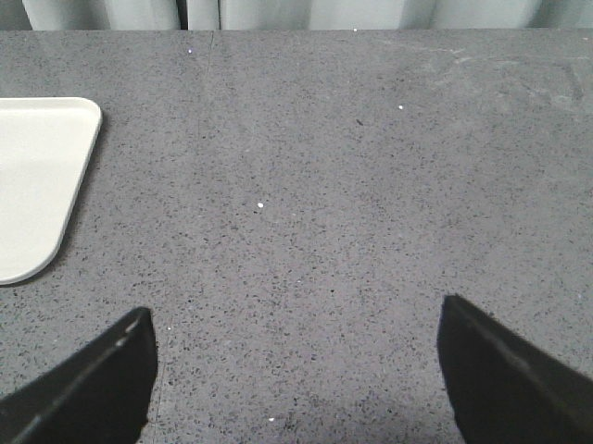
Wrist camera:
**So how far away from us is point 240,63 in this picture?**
Depth: 54.5 cm.

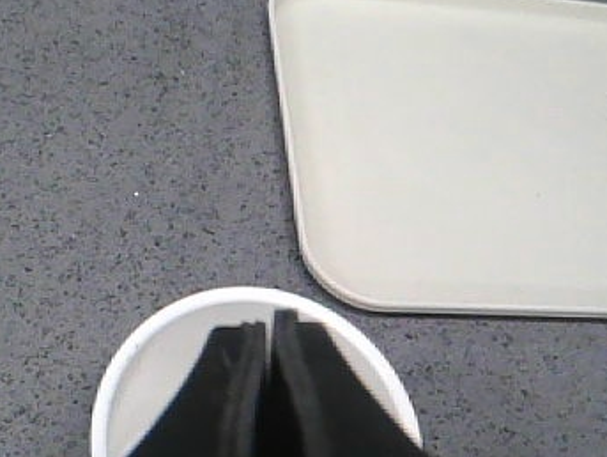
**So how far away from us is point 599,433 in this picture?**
Depth: 37.8 cm.

